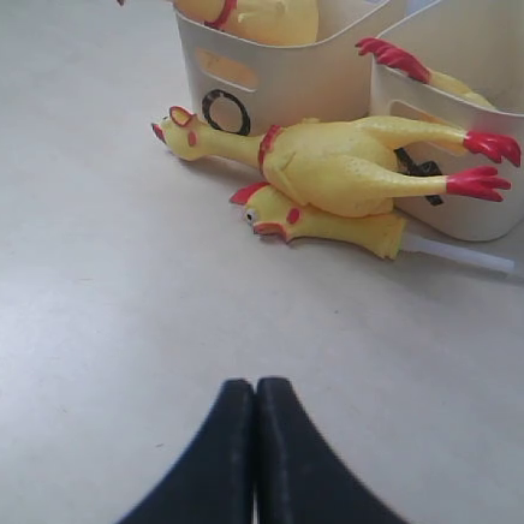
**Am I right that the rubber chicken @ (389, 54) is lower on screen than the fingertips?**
No.

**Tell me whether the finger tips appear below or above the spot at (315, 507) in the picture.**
Above.

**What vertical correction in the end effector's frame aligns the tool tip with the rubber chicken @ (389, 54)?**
Up: 0.062 m.

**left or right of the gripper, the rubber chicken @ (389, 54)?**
Right.

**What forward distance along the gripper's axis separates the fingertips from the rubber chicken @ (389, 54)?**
0.393 m.

